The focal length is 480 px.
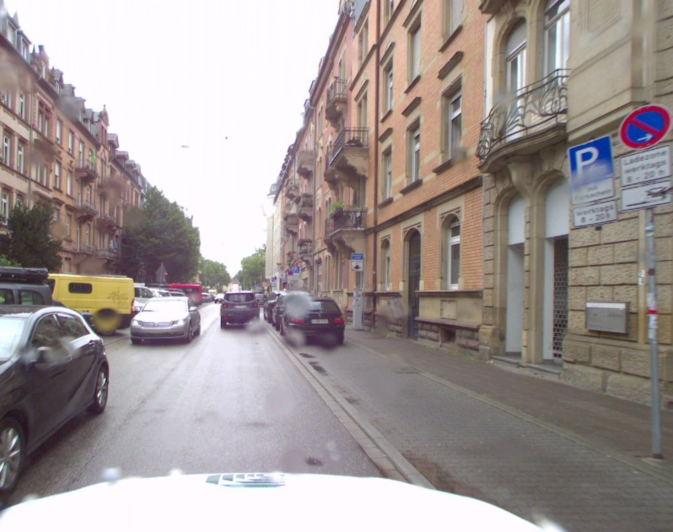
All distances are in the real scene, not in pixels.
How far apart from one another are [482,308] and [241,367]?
5.79 m

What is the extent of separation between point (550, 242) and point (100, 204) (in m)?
46.1

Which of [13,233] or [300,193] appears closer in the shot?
[13,233]

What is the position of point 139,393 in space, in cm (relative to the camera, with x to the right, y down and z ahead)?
(-302, 193, 686)

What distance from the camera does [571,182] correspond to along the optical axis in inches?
238

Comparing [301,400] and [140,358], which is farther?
[140,358]

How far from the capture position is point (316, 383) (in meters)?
8.09

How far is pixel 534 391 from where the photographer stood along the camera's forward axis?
8.02 m

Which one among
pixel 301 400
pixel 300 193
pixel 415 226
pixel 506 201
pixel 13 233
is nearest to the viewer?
pixel 301 400

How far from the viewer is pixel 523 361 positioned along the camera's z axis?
405 inches

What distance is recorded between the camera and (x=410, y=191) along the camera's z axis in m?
17.0

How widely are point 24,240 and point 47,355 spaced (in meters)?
22.9

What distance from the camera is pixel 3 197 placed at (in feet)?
87.2

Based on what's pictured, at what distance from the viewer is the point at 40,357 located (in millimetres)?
3877

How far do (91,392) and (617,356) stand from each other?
7.35 m

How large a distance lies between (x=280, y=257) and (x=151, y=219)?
18.2 metres

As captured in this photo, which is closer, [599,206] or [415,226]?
[599,206]

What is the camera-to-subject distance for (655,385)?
7.29 metres

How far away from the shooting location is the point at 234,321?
20795 mm

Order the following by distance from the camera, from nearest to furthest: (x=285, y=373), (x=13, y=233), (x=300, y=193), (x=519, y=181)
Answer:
(x=285, y=373) < (x=519, y=181) < (x=13, y=233) < (x=300, y=193)

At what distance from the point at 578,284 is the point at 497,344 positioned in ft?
9.18

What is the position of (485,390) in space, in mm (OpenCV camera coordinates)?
(2135, 1882, 7868)

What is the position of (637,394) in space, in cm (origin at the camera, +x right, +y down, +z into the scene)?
(396, 176, 753)
